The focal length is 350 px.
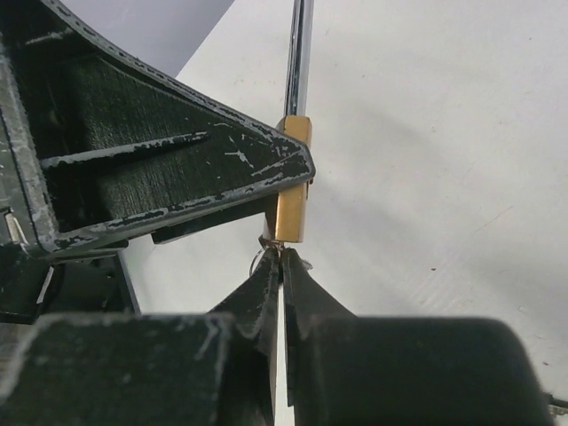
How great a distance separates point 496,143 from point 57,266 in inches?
16.06

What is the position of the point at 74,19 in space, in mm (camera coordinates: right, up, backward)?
(-63, 58, -101)

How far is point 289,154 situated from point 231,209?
64mm

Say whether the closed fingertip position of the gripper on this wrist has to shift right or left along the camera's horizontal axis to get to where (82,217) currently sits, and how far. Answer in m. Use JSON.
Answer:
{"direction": "left", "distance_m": 0.059}

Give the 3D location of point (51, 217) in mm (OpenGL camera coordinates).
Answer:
(-62, -1, -91)

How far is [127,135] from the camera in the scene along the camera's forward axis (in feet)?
0.35

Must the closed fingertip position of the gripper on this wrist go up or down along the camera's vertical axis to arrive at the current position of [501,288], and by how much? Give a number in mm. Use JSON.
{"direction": "down", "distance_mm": 22}

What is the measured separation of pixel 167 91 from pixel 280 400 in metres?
0.10

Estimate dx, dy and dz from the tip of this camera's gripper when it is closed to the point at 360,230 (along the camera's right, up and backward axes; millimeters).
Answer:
(56, 7, -99)

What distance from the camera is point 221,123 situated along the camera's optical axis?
113mm

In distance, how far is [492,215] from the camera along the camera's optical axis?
0.20 meters

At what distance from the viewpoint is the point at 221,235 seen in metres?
0.33

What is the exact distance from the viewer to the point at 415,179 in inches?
9.38

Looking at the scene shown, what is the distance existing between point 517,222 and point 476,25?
0.16 meters

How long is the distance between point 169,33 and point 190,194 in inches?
22.21

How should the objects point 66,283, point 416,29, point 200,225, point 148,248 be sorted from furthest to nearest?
1. point 148,248
2. point 66,283
3. point 416,29
4. point 200,225

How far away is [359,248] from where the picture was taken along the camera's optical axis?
24.4cm

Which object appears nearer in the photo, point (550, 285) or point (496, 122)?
point (550, 285)

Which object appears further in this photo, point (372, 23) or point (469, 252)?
point (372, 23)

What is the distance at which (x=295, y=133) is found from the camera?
4.78 inches

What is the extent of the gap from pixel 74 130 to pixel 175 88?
33mm

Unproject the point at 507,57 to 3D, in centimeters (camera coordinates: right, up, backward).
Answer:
(15.1, 10.8, -23.3)

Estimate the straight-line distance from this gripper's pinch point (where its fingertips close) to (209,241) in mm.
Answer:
205

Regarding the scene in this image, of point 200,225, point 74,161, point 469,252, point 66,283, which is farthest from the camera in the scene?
point 66,283

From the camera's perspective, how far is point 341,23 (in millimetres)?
351

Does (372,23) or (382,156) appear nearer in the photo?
(382,156)

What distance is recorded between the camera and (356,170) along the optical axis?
0.27 m
